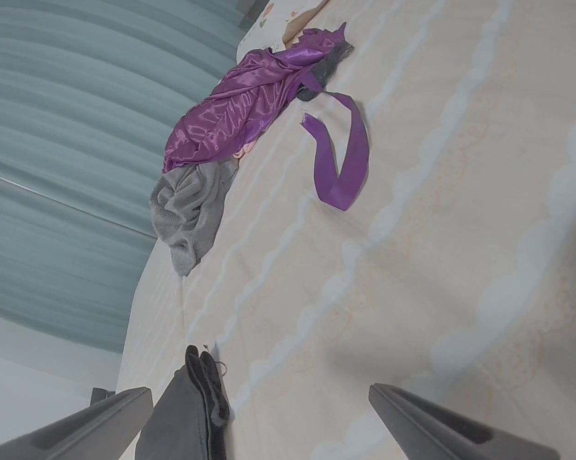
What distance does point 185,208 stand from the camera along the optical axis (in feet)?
1.190

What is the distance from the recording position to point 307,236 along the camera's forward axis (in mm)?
187

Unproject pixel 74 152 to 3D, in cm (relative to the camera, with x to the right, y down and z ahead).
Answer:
(-133.6, -56.7, 116.6)

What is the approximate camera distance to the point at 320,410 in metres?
0.108

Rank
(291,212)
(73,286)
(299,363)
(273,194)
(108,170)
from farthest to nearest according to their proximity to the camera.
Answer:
1. (73,286)
2. (108,170)
3. (273,194)
4. (291,212)
5. (299,363)

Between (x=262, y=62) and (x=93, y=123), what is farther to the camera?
(x=93, y=123)

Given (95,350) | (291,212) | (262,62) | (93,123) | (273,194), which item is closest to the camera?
(291,212)

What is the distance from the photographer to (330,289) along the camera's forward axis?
145 millimetres

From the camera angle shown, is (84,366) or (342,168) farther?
(84,366)

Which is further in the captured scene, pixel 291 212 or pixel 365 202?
pixel 291 212

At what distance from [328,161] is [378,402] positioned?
0.559 ft

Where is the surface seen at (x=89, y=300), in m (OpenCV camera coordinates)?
(-1.792, 0.578, 1.647)

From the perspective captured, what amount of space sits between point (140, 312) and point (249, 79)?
938 millimetres

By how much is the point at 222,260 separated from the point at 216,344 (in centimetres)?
11.1

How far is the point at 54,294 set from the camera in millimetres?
1474

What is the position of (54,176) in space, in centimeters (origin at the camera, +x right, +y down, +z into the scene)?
(-154.0, -44.2, 115.7)

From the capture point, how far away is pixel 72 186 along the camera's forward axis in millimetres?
1242

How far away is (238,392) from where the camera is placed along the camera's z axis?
16.6 centimetres

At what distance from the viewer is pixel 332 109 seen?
23.6cm

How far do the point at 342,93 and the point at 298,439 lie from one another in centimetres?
30.0

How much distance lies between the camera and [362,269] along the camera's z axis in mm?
134

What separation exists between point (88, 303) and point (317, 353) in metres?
2.456

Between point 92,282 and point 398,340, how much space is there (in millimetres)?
2301
